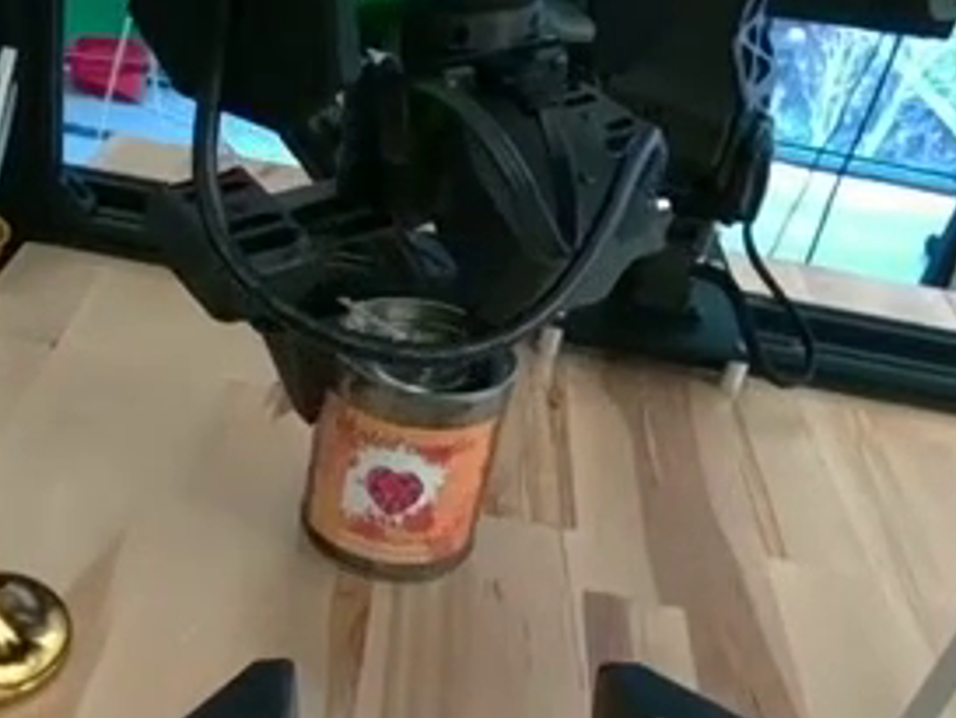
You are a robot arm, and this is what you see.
depth reading for the orange label at pixel (x=400, y=474)	43.9 cm
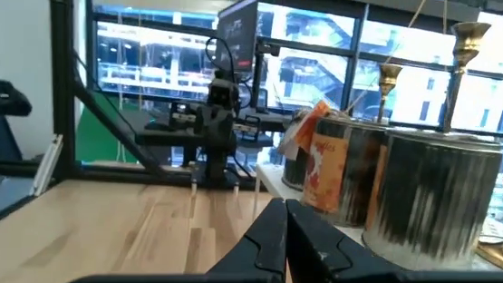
depth reading for the orange label at pixel (x=329, y=148)	26.4 cm
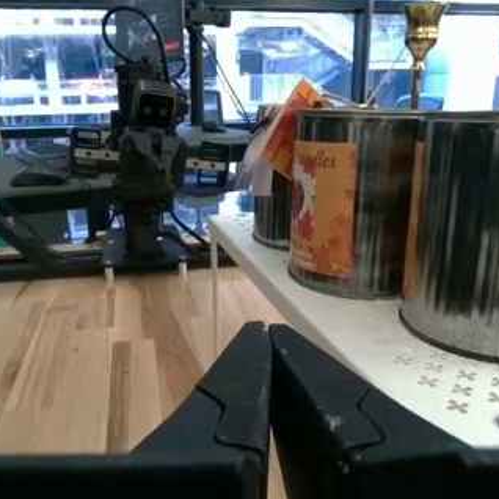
depth reading for the orange label at pixel (x=322, y=209)	25.3 cm
